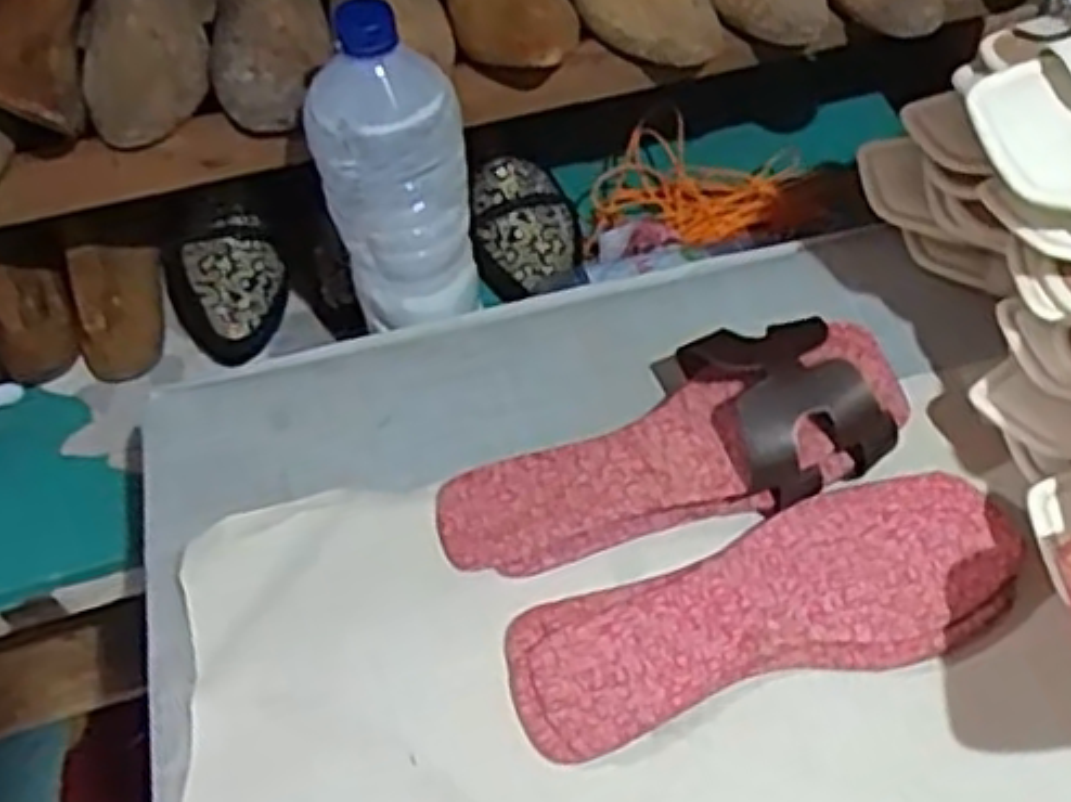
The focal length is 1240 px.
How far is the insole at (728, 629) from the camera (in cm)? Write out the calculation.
Edge pixels: (508, 691), (1022, 536)
True size ≈ 25.6 cm
Size in pixels = √((1022 − 508)² + (691 − 536)²) = 537 px
Distance from the camera = focal length × true size / size in pixels = 1240 × 25.6 / 537 = 59.1 cm
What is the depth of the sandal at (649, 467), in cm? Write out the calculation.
Edge pixels: (436, 524), (892, 373)
True size ≈ 24.7 cm
Size in pixels = √((892 − 436)² + (524 − 373)²) = 480 px
Distance from the camera = focal length × true size / size in pixels = 1240 × 24.7 / 480 = 63.8 cm
